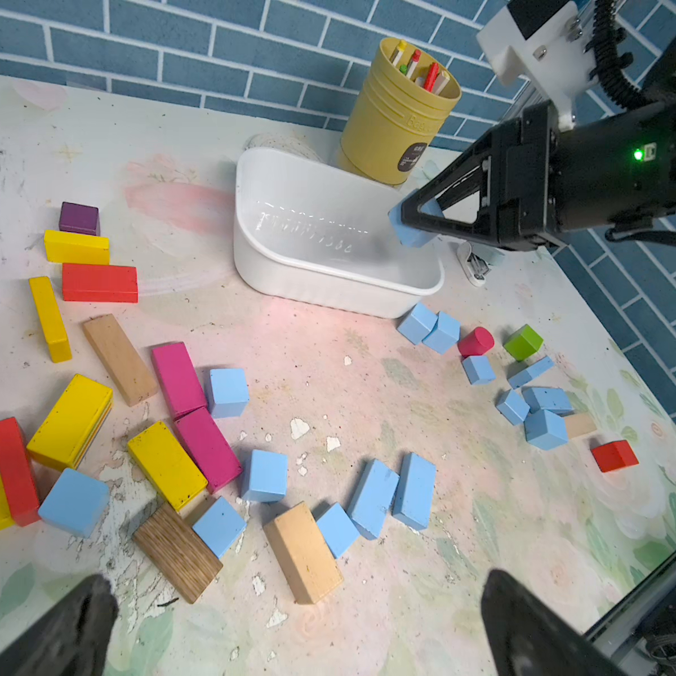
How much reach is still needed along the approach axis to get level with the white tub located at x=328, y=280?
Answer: Something like 31.1 cm.
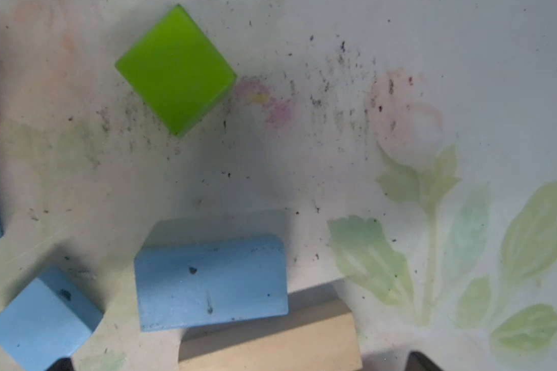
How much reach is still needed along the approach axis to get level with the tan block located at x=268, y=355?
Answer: Something like 3.5 cm.
